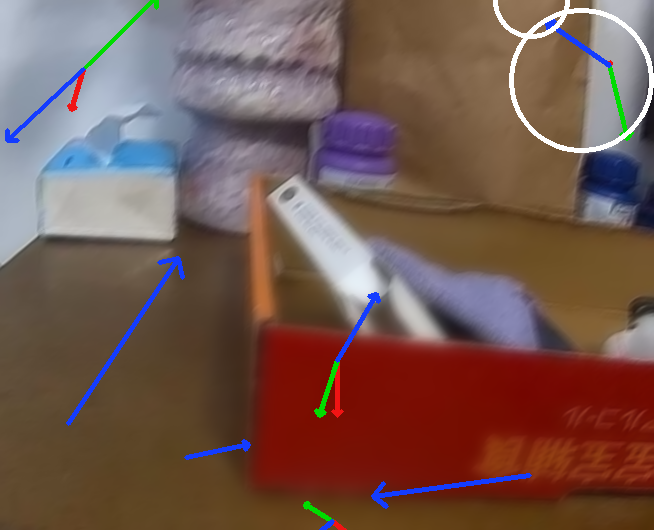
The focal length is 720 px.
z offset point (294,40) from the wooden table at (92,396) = 19 cm
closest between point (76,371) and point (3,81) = point (76,371)
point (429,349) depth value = 24 cm
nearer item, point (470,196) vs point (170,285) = point (170,285)
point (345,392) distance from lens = 24 cm
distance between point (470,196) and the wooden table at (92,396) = 37 cm
